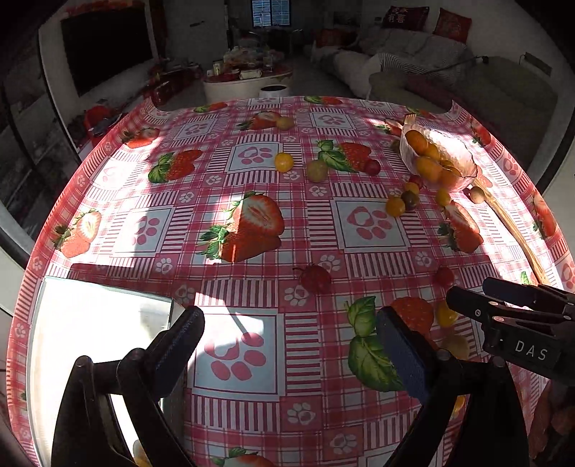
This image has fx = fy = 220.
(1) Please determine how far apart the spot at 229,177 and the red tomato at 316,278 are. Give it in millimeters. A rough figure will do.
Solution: Roughly 171 mm.
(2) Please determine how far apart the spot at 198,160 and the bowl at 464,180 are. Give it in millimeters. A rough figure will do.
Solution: Roughly 356 mm.
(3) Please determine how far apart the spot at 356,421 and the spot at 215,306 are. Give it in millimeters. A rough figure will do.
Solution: Roughly 141 mm.
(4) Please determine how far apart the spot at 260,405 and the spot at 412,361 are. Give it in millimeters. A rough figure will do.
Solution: Roughly 113 mm.
